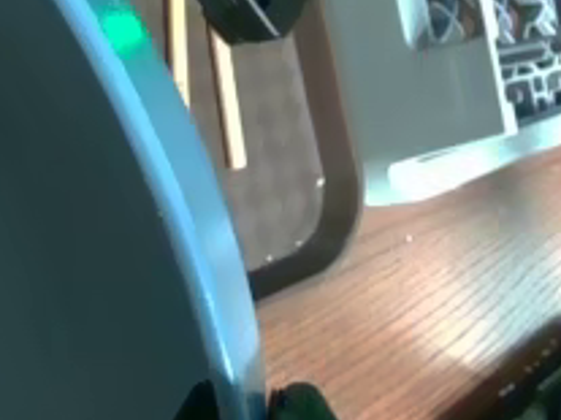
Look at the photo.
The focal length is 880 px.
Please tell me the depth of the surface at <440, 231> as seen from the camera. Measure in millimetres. 518 millimetres.
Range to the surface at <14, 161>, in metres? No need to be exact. 0.11 metres.
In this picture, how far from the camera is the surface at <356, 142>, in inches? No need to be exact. 18 inches.
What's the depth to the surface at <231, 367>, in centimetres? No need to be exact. 7 centimetres.
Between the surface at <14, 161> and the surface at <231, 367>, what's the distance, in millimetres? 51 millimetres.
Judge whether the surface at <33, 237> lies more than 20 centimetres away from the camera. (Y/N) N.
